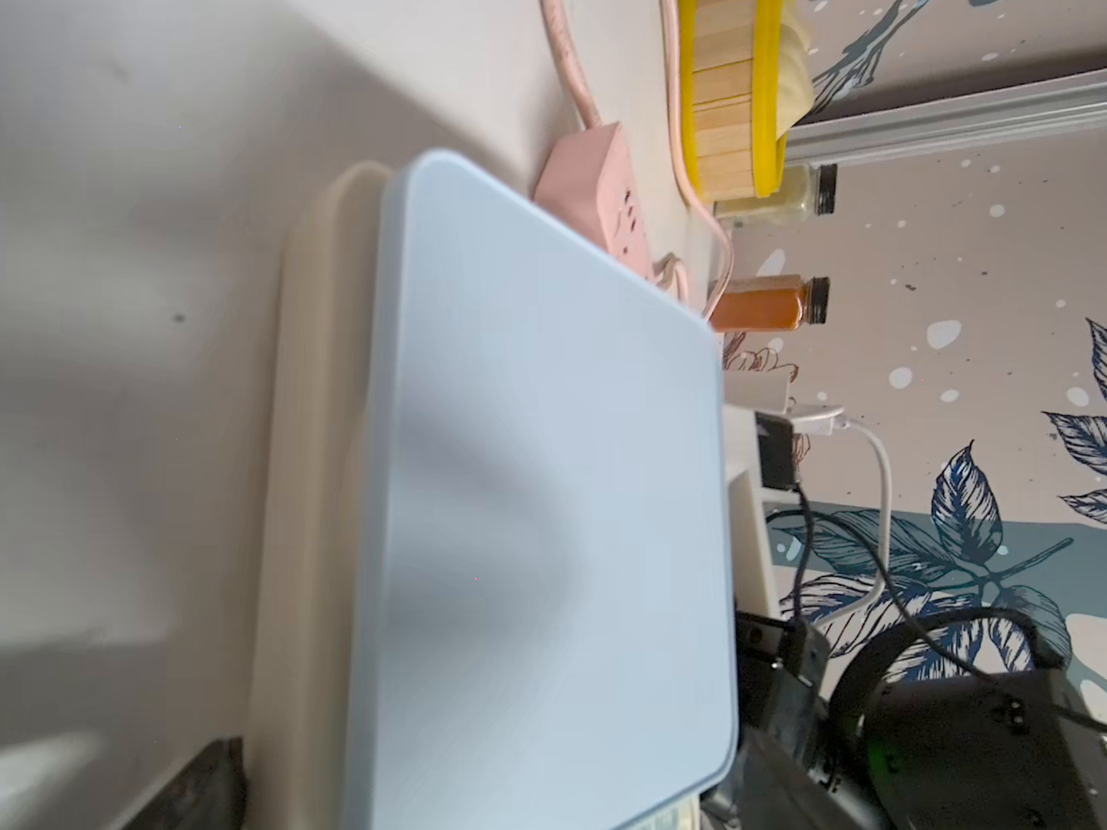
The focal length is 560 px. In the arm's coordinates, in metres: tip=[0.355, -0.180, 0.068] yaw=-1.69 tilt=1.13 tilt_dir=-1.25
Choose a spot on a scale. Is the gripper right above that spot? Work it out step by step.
Scale: at (332, 675)
Where the gripper would land: (476, 762)
Offset right in the image ≈ -0.014 m
Offset up in the image ≈ 0.016 m
Image right, in the arm's axes = (cos(yaw), sin(yaw)) = (cos(-1.69), sin(-1.69)) = (-0.119, -0.993)
Image up, in the arm's axes = (-sin(yaw), cos(yaw)) = (0.993, -0.119)
Move = offset right · image right + offset up · image up = -0.014 · (-0.119, -0.993) + 0.016 · (0.993, -0.119) = (0.018, 0.012) m
Goal = tip + move = (0.355, -0.180) + (0.018, 0.012) = (0.373, -0.168) m
Distance to move = √(0.018² + 0.012²) = 0.022 m
Lined up (within 0.02 m)? 0.022 ≥ 0.02, so no
